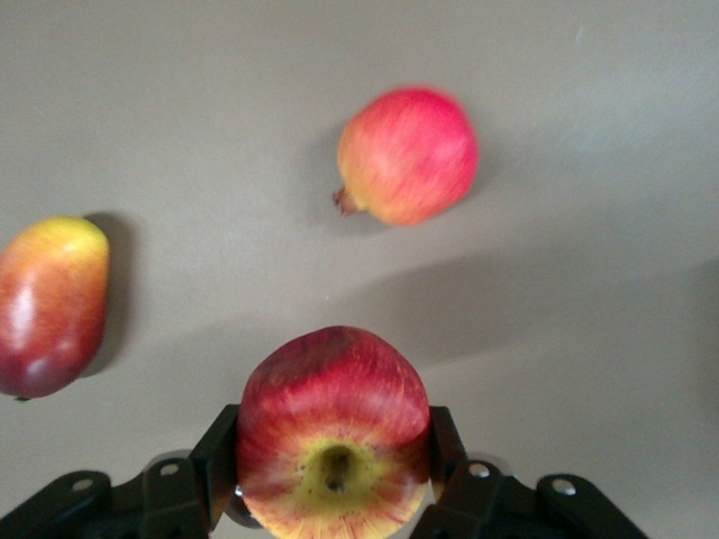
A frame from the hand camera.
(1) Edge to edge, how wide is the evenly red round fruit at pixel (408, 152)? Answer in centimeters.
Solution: 7.6 centimeters
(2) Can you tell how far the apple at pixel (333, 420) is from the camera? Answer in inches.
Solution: 5.0 inches
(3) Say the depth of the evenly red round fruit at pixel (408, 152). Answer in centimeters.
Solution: 21.4 centimeters
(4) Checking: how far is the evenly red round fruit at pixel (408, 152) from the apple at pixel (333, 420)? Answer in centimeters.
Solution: 13.9 centimeters
